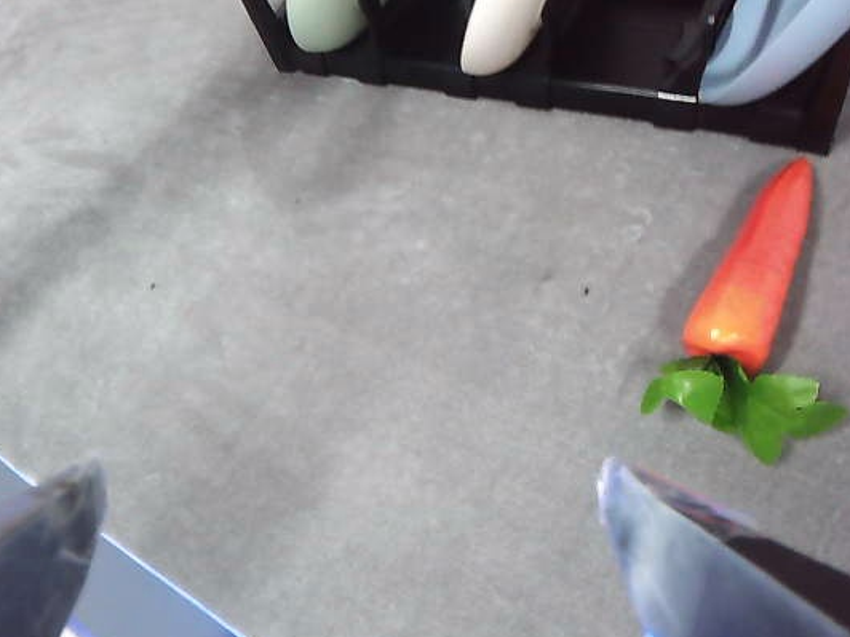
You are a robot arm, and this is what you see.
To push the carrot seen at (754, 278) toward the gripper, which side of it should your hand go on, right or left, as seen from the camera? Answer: right
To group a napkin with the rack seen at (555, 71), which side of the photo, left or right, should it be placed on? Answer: right
